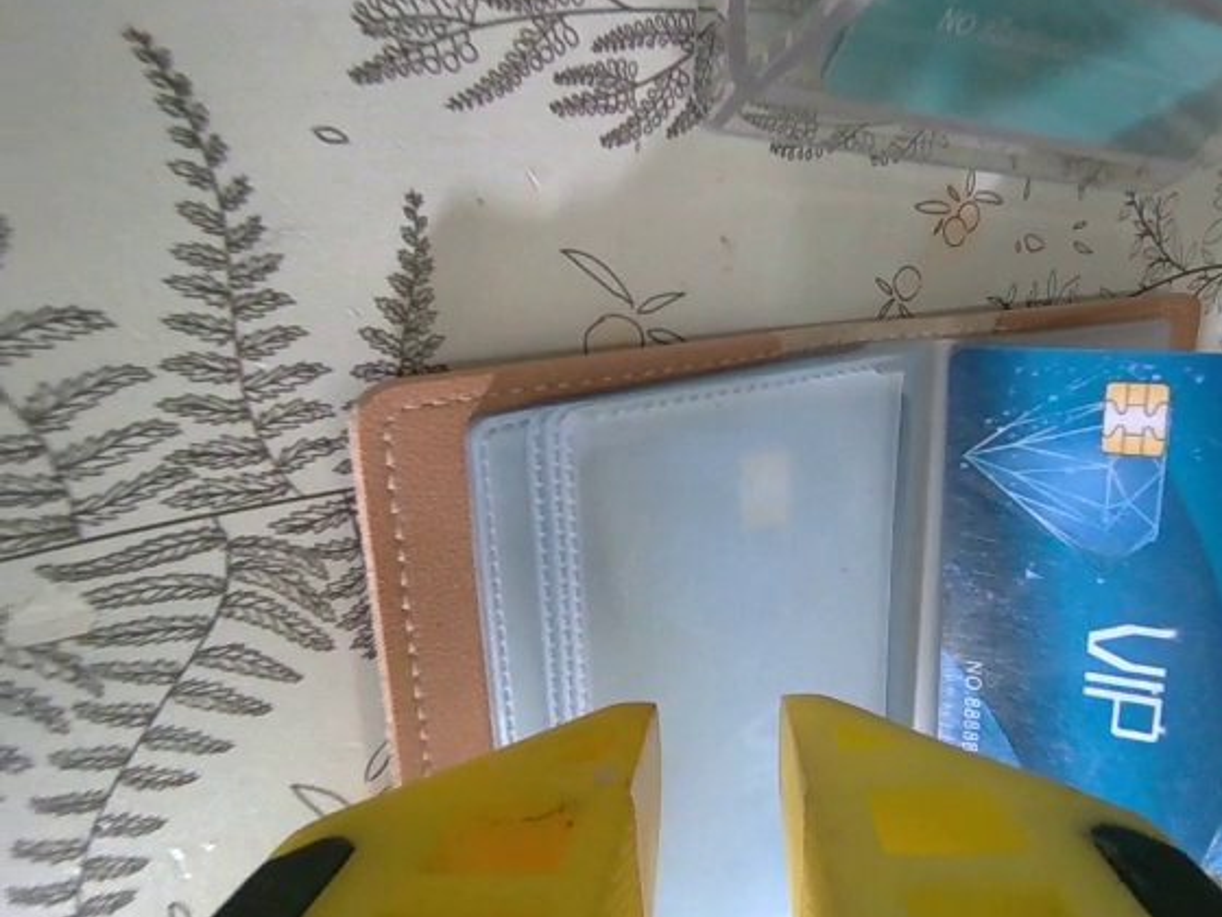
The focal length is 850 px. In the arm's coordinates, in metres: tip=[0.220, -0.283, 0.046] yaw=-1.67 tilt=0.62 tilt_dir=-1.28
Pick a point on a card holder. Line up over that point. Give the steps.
Card holder: at (426, 560)
Spot straight below the gripper: (610, 644)
Offset right in the image ≈ -0.023 m
Offset up in the image ≈ 0.016 m
Image right, in the arm's axes = (cos(yaw), sin(yaw)) = (cos(-1.67), sin(-1.67)) = (-0.099, -0.995)
Image up, in the arm's axes = (-sin(yaw), cos(yaw)) = (0.995, -0.099)
Move = offset right * image right + offset up * image up = -0.023 * (-0.099, -0.995) + 0.016 * (0.995, -0.099) = (0.018, 0.021) m
Target = tip + move = (0.220, -0.283) + (0.018, 0.021) = (0.238, -0.262) m
Length of the move = sqrt(0.018^2 + 0.021^2) = 0.028 m
Lined up before the move (within 0.02 m)? 0.028 >= 0.02, so no
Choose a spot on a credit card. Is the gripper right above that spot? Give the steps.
Credit card: at (1135, 560)
Spot straight below the gripper: (610, 644)
Offset right in the image ≈ 0.074 m
Offset up in the image ≈ 0.004 m
Image right, in the arm's axes = (cos(yaw), sin(yaw)) = (cos(-1.67), sin(-1.67)) = (-0.099, -0.995)
Image up, in the arm's axes = (-sin(yaw), cos(yaw)) = (0.995, -0.099)
Move = offset right * image right + offset up * image up = 0.074 * (-0.099, -0.995) + 0.004 * (0.995, -0.099) = (-0.003, -0.074) m
Target = tip + move = (0.220, -0.283) + (-0.003, -0.074) = (0.217, -0.357) m
Length of the move = sqrt((-0.003)^2 + (-0.074)^2) = 0.074 m
Lined up (within 0.02 m)? 0.074 >= 0.02, so no
